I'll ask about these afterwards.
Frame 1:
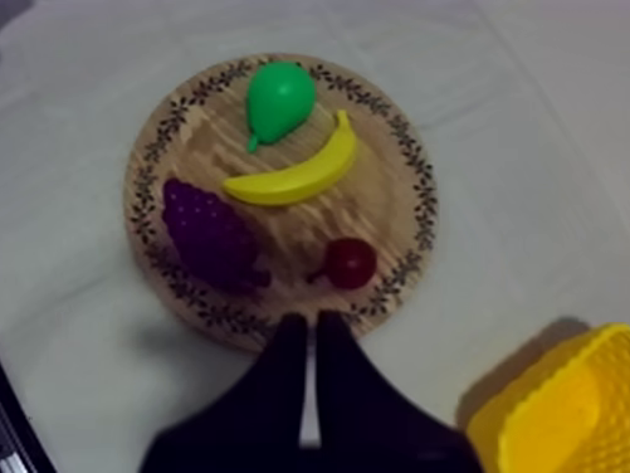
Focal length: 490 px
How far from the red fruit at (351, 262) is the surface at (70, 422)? 30.1 cm
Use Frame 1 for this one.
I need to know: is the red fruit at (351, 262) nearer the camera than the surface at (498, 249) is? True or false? true
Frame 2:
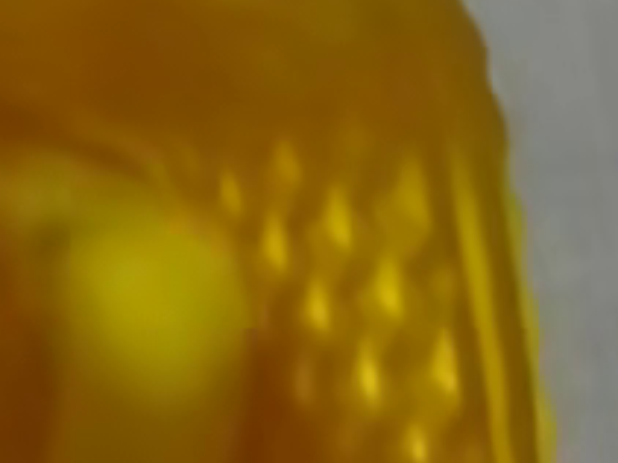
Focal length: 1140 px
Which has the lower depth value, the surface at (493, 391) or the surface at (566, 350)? the surface at (493, 391)
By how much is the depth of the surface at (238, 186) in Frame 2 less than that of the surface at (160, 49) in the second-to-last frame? 25.4 cm
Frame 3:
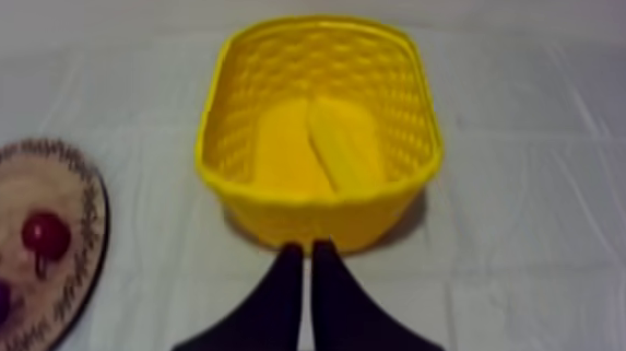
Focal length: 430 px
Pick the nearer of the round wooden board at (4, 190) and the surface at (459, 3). the round wooden board at (4, 190)
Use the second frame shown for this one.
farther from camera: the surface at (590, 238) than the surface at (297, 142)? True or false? true
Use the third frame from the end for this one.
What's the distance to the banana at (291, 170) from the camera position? 44.2 cm
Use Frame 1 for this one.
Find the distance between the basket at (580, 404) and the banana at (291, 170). 41.8 cm
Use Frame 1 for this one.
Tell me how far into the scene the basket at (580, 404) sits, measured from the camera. 48.3 cm
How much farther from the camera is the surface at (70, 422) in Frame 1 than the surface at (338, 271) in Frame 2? 16.9 cm
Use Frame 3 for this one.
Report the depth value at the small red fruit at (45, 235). 33.4 cm
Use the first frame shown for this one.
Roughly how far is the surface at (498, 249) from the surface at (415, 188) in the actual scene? 11.6 cm
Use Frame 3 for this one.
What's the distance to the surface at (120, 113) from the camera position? 47.8 cm
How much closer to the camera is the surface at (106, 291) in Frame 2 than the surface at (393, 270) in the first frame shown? 22.2 cm
